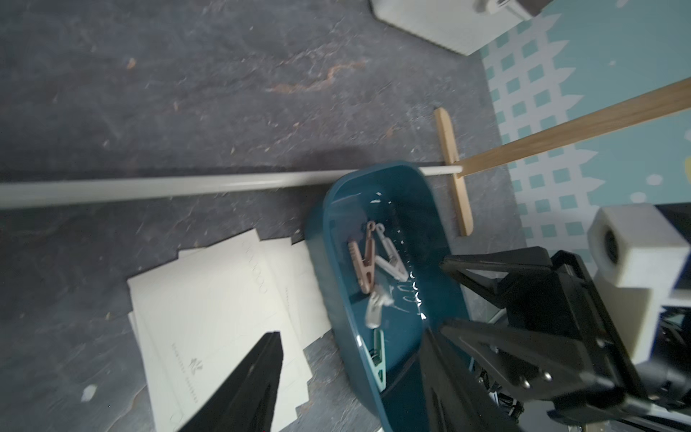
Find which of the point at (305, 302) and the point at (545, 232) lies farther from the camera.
the point at (545, 232)
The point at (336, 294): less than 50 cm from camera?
yes
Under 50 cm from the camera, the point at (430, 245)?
yes
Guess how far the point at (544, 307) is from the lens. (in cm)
roughly 19.0 cm
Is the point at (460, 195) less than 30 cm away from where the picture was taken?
no
